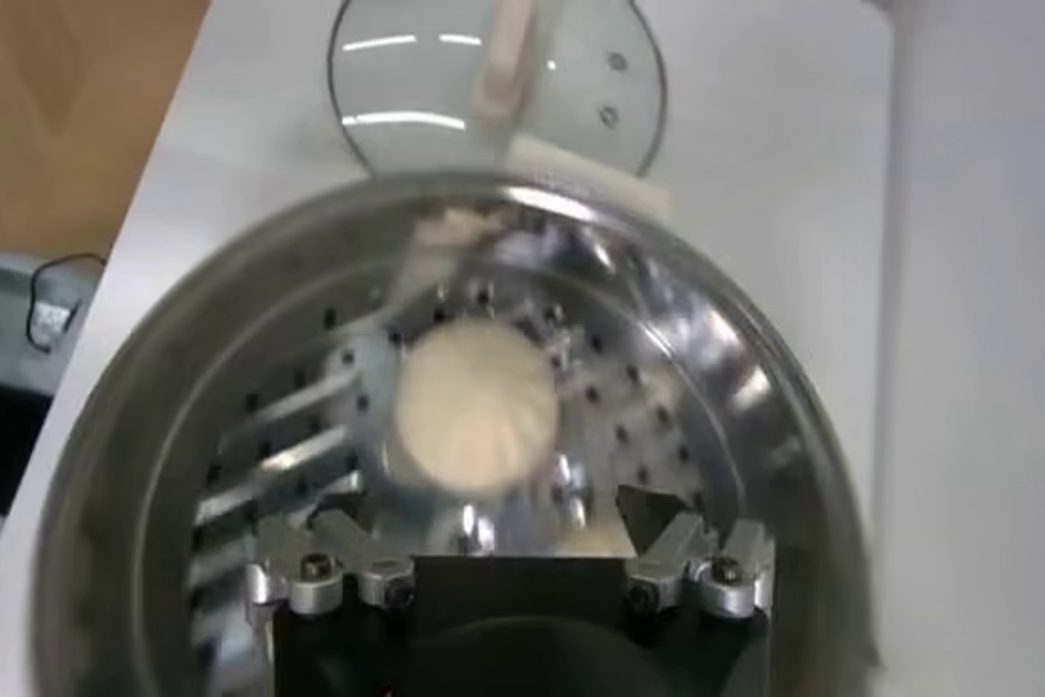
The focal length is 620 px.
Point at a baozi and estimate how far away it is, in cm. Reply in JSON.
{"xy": [474, 402], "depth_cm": 26.2}
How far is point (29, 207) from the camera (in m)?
1.081
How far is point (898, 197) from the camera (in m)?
0.529
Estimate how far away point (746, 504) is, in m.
0.269
